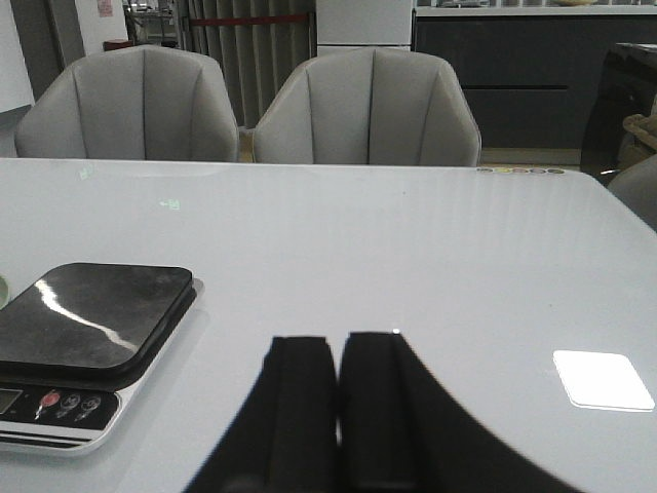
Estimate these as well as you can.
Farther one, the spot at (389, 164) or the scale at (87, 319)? spot at (389, 164)
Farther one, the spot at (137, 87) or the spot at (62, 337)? spot at (137, 87)
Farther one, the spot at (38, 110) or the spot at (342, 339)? spot at (38, 110)
